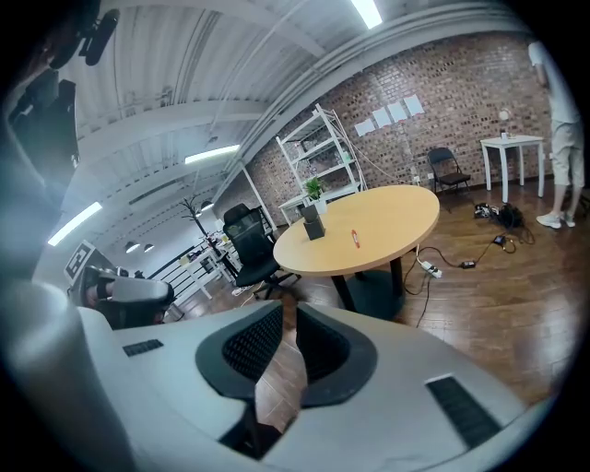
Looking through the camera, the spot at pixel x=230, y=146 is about 237.4 cm away.
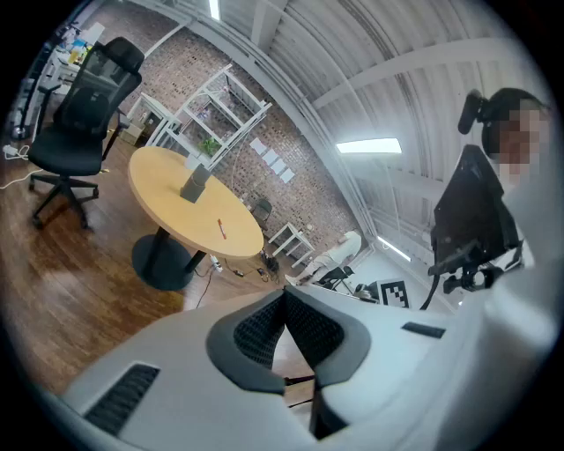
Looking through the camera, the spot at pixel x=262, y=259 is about 225.2 cm away.
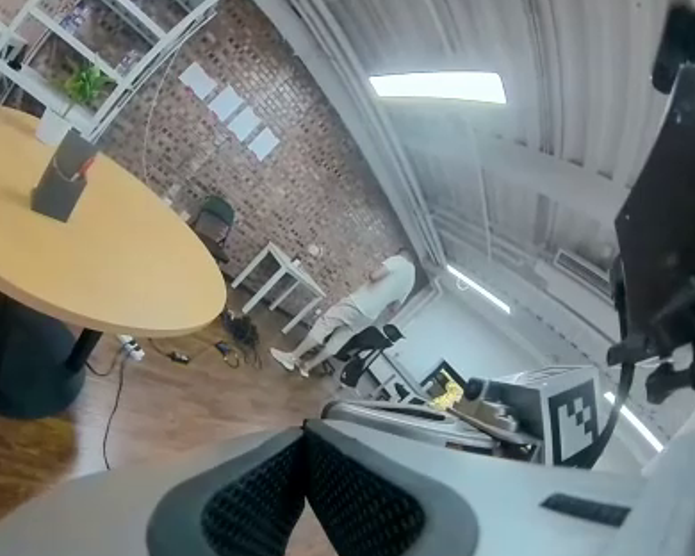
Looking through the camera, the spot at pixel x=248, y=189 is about 262.7 cm away.
